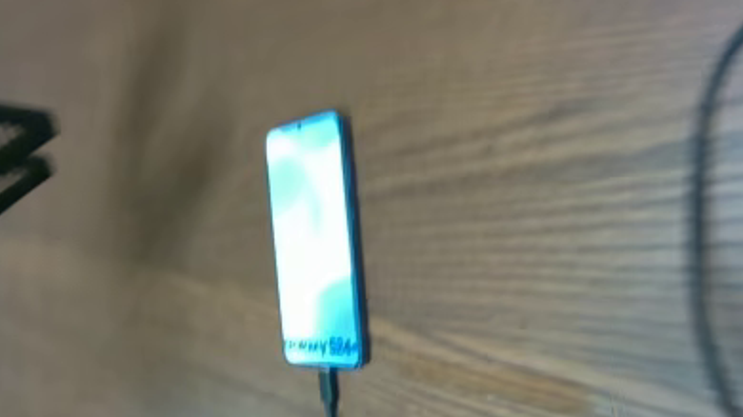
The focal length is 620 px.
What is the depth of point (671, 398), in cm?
26.2
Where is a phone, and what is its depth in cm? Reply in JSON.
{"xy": [313, 206], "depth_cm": 39.3}
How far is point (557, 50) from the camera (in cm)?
28.5
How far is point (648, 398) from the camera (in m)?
0.27
